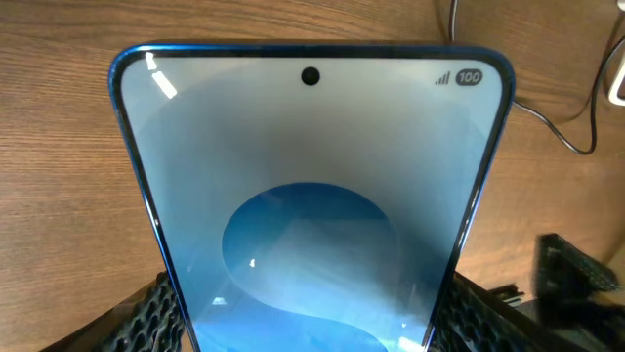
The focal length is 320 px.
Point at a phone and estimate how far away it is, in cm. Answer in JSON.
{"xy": [311, 148], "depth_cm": 6.7}
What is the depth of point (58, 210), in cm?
20.9
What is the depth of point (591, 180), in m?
0.499
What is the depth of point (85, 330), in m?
0.061
